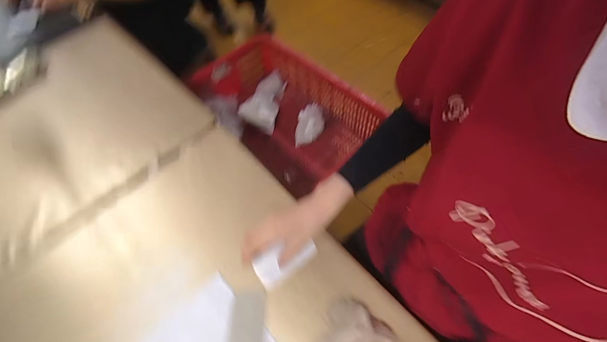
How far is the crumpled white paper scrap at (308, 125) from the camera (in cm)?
100.5
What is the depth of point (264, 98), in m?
1.056
